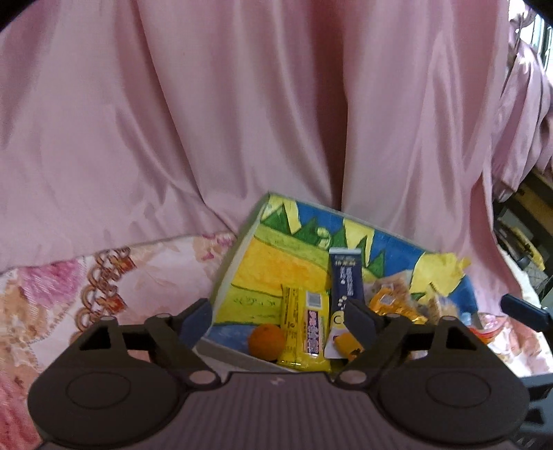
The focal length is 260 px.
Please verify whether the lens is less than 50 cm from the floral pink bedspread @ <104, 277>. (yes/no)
yes
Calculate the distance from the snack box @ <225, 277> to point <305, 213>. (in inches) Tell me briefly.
Measured point to point, the snack box @ <225, 277> and point <305, 213> are 6.8 in apart.
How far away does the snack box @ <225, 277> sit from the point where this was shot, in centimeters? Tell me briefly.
The snack box @ <225, 277> sits 25.4 cm from the camera.
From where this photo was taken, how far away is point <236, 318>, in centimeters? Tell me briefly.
Measured from the camera, point <236, 318> is 24.1 cm away.
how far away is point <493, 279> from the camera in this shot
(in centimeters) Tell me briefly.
Point <493, 279> sits 33.8 cm from the camera.
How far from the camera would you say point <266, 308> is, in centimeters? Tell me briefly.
Point <266, 308> sits 26.0 cm from the camera.
